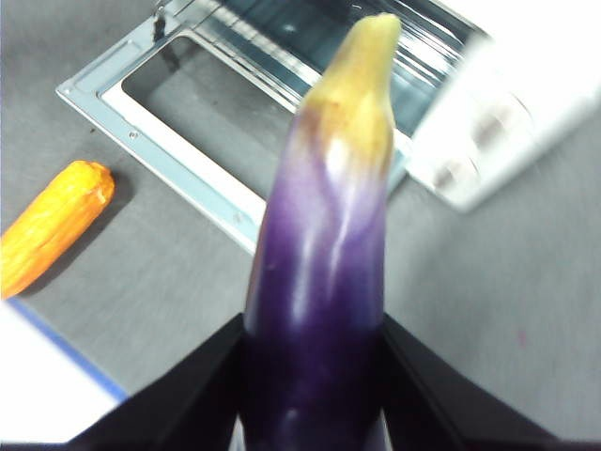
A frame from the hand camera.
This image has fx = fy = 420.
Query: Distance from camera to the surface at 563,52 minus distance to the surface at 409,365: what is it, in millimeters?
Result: 155mm.
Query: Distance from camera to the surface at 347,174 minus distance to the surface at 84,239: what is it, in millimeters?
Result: -290mm.
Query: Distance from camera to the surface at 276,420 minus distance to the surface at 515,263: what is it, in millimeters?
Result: -332mm.
